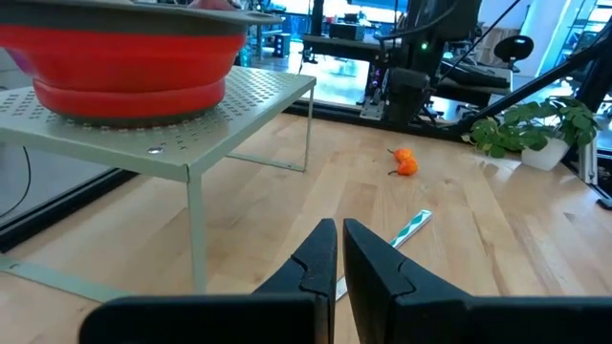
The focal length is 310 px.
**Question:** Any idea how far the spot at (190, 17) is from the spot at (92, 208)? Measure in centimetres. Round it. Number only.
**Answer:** 31

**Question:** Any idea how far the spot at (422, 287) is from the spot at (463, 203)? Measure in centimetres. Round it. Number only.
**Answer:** 46

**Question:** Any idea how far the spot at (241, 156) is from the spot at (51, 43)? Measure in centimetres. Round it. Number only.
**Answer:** 38

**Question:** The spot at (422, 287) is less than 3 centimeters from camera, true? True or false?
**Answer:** False.

